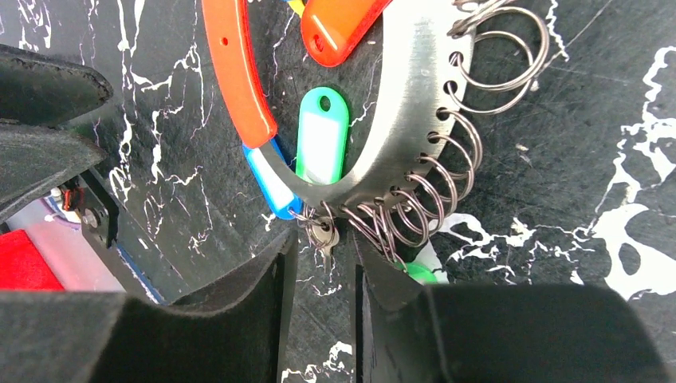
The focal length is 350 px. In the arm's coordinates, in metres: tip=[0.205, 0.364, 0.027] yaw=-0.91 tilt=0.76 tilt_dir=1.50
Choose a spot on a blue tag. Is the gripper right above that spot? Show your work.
Blue tag: pixel (282, 199)
Where the gripper would land: (327, 231)
Offset right in the image ~ -0.024 m
Offset up in the image ~ 0.010 m
Image right, in the arm's axes = (cos(yaw), sin(yaw)) = (cos(-0.91), sin(-0.91)) = (0.614, -0.790)
Image up, in the arm's axes = (-sin(yaw), cos(yaw)) = (0.790, 0.614)
Move = offset right * image right + offset up * image up = -0.024 * (0.614, -0.790) + 0.010 * (0.790, 0.614) = (-0.007, 0.025) m
New position = tip + move = (0.205, 0.364) + (-0.007, 0.025) = (0.198, 0.389) m
Length of the move = sqrt((-0.007)**2 + 0.025**2) = 0.026 m
Lined up (within 0.02 m)? 0.026 >= 0.02, so no
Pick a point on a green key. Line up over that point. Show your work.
Green key: pixel (322, 121)
Where the gripper would land: (327, 231)
Offset right in the image ~ -0.001 m
Offset up in the image ~ 0.048 m
Image right, in the arm's axes = (cos(yaw), sin(yaw)) = (cos(-0.91), sin(-0.91)) = (0.614, -0.790)
Image up, in the arm's axes = (-sin(yaw), cos(yaw)) = (0.790, 0.614)
Move = offset right * image right + offset up * image up = -0.001 * (0.614, -0.790) + 0.048 * (0.790, 0.614) = (0.037, 0.030) m
New position = tip + move = (0.205, 0.364) + (0.037, 0.030) = (0.242, 0.394) m
Length of the move = sqrt(0.037**2 + 0.030**2) = 0.048 m
Lined up before the move (within 0.02 m)? 0.048 >= 0.02, so no
